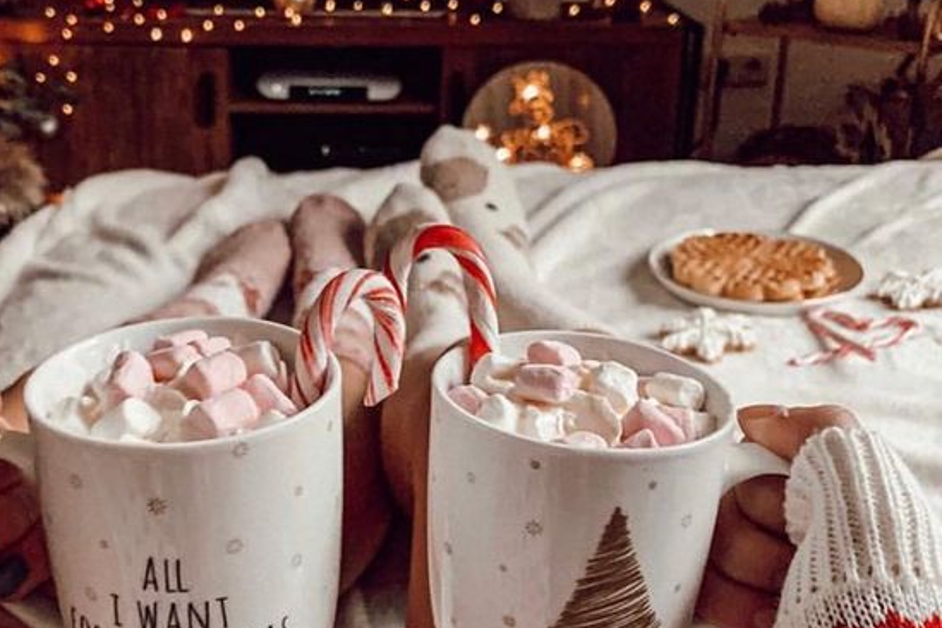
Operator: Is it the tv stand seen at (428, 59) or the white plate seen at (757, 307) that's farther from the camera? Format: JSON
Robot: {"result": "tv stand"}
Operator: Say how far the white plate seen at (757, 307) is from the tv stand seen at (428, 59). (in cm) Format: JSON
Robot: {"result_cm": 155.1}
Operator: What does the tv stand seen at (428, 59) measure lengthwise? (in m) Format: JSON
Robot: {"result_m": 1.297}
